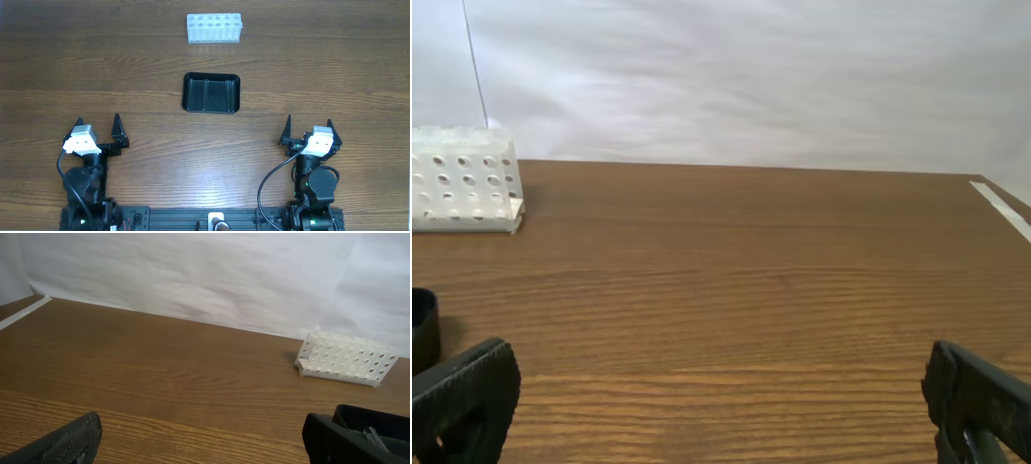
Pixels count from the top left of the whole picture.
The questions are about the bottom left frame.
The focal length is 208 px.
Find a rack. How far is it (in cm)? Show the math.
Pixel: (346, 358)
Edge pixels: (299, 350), (392, 366)
Size in pixels = √((392 - 299)² + (366 - 350)²) = 94 px
Real size ≈ 19.8 cm
Distance from the camera = focal length × real size / size in pixels = 208 × 19.8 / 94 = 43.8 cm
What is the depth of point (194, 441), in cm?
28.5
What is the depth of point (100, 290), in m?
0.628
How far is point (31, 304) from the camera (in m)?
0.587
